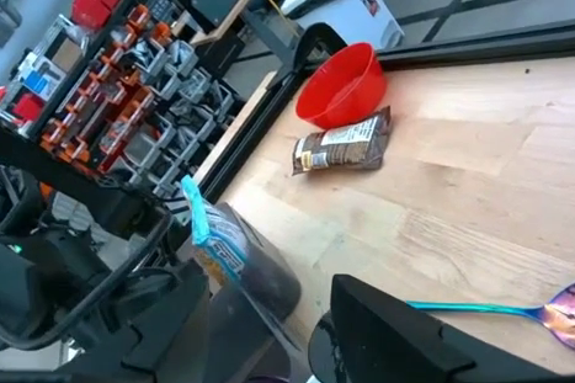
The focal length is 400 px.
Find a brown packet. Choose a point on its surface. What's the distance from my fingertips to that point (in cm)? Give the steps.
Where the fingertips would meet: at (269, 289), depth ≈ 10.9 cm
Brown packet: at (350, 145), depth ≈ 44.1 cm
Ahead = object depth - fingertip depth = 44.1 - 10.9 = 33.2 cm
Right of the fingertips ≈ 12.2 cm
Down from the fingertips ≈ -10.3 cm
Total distance = √(ahead² + right² + down²) = √(33.2² + 12.2² + (-10.3)²) = 36.8 cm
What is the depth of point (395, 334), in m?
0.071
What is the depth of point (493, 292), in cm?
25.8
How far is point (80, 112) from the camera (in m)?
2.114
